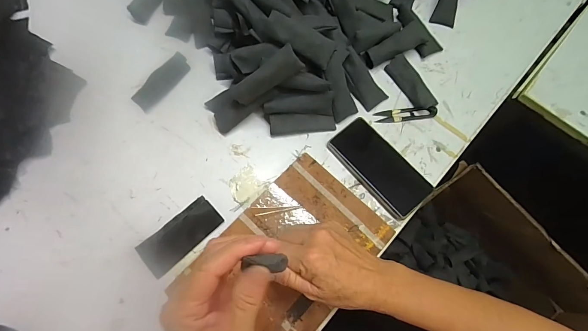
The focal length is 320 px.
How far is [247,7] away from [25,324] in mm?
526

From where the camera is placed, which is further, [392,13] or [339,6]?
[392,13]

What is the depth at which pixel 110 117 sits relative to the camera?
0.51 m

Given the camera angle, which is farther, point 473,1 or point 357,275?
point 473,1

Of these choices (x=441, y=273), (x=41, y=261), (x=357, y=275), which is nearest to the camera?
(x=357, y=275)

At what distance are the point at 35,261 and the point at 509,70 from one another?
2.602ft

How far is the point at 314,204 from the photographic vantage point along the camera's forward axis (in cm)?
45.4

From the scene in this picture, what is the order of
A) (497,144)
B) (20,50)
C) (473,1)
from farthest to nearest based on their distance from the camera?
1. (497,144)
2. (473,1)
3. (20,50)

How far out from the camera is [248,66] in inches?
18.47

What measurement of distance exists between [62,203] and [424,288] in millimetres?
494

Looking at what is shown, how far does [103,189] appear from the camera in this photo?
0.47m

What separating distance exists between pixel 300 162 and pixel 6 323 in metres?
0.44

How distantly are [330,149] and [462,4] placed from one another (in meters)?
0.39

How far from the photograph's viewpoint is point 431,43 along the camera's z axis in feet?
1.82

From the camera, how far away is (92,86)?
0.53 metres

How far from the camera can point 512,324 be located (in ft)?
0.88

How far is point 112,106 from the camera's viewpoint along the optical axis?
516 millimetres

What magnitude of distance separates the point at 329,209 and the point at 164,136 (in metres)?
0.28

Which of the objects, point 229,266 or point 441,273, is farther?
point 441,273

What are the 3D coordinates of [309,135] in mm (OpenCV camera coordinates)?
(25, -48, 507)

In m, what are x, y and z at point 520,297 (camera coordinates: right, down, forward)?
(0.636, 0.371, 0.877)

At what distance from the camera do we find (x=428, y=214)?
3.127 feet

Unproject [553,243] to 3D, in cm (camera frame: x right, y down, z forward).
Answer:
(56.5, 17.0, 68.1)
